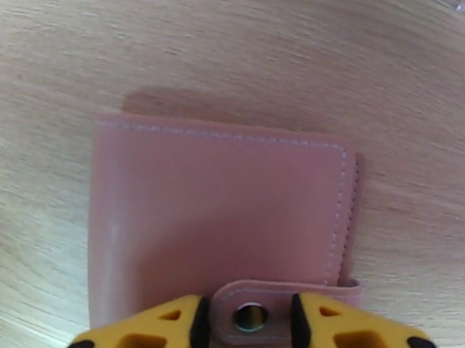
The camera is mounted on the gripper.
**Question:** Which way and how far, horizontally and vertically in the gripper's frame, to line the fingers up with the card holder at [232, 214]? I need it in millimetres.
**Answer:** left by 6 mm, up by 24 mm

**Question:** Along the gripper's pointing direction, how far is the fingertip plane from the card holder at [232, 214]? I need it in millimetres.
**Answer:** 14 mm

